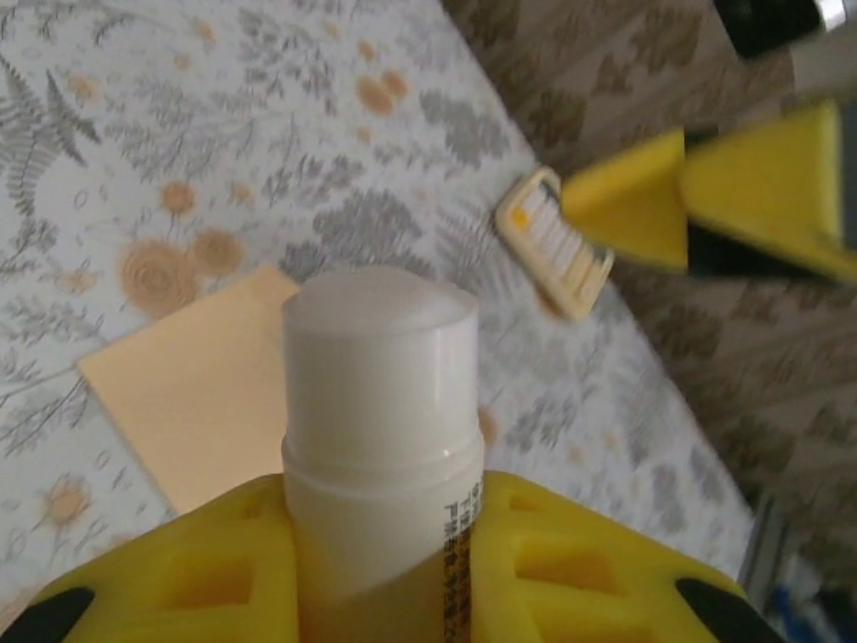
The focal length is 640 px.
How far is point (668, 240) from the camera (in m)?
0.26
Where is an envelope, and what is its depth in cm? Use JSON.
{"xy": [191, 387], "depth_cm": 32.2}
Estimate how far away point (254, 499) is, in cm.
8.4
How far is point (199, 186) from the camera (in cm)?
38.4
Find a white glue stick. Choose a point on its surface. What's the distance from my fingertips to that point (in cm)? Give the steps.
Where the fingertips would meet: pixel (383, 511), depth ≈ 9.4 cm
White glue stick: pixel (382, 449), depth ≈ 6.8 cm
Forward = object depth - fingertip depth = 6.8 - 9.4 = -2.6 cm
Right of the fingertips ≈ -0.1 cm
Down from the fingertips ≈ -1.6 cm
Distance = sqrt(forward^2 + right^2 + down^2) = sqrt((-2.6)^2 + (-0.1)^2 + (-1.6)^2) = 3.1 cm
